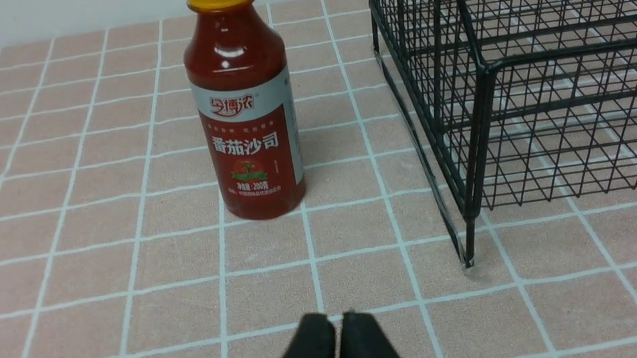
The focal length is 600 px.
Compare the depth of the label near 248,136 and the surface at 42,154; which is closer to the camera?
the label near 248,136
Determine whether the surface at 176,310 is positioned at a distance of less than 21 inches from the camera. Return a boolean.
true
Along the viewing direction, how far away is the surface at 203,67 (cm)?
27.6 centimetres
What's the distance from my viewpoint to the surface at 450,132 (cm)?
32.1 centimetres
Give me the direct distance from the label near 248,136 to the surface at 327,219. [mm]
70 millimetres
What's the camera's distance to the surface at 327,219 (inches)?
13.2 inches
